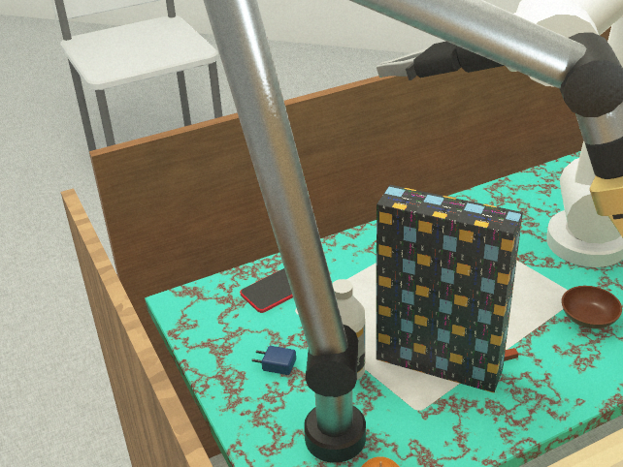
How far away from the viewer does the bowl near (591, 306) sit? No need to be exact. 134 cm.
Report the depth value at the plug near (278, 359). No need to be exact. 125 cm.
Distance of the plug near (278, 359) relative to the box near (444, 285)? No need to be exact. 29 cm.
